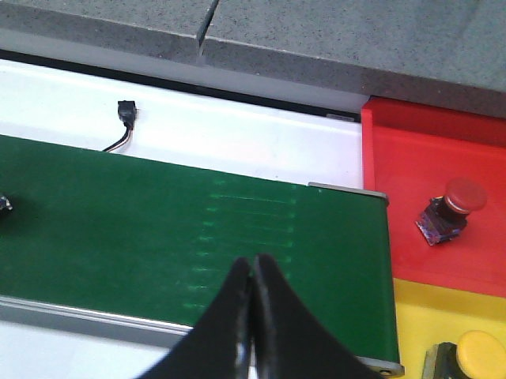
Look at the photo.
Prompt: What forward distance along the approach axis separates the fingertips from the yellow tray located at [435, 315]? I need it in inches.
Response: 8.4 in

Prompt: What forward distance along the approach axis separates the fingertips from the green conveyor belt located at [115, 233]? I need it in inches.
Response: 7.7 in

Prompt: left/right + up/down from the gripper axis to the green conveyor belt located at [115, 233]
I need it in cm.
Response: Left 11.9 cm and down 8.7 cm

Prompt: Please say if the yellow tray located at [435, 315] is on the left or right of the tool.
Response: Right

